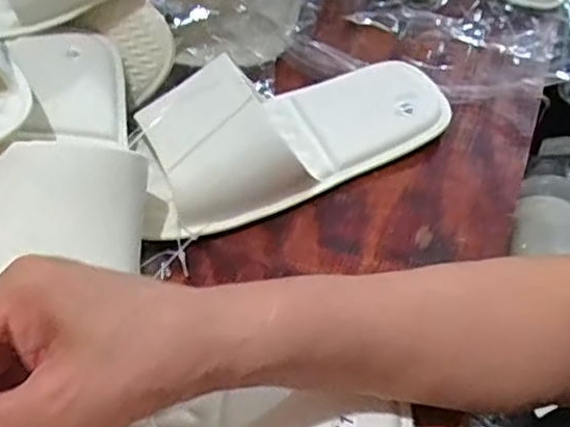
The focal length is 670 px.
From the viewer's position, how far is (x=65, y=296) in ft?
0.755

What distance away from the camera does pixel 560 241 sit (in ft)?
2.654

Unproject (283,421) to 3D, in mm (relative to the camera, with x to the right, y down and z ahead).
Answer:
(-1, 98, 315)

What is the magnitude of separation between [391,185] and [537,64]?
15.4cm

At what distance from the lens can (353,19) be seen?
487 millimetres

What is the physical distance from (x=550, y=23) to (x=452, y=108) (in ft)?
0.400

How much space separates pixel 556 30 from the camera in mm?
499

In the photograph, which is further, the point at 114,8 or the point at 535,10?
the point at 535,10

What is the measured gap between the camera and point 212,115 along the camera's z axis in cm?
38.8

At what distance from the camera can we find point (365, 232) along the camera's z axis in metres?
0.400

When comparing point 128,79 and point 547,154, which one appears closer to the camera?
point 128,79

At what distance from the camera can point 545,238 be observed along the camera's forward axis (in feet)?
2.636

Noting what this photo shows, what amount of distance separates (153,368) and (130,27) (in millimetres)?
290

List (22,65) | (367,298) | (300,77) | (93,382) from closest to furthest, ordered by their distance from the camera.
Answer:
(93,382)
(367,298)
(22,65)
(300,77)

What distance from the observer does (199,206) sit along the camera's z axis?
39.5cm

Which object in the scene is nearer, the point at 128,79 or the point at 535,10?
the point at 128,79

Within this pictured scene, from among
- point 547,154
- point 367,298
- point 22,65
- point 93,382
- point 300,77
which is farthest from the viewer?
point 547,154

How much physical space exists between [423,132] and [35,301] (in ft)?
0.930

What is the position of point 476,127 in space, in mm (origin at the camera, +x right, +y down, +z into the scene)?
(127, -57, 445)

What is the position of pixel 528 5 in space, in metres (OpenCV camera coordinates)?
(0.185, -0.157, 0.510)

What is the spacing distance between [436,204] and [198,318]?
0.214m

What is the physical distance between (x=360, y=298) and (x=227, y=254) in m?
0.133

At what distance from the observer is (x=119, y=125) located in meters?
0.420
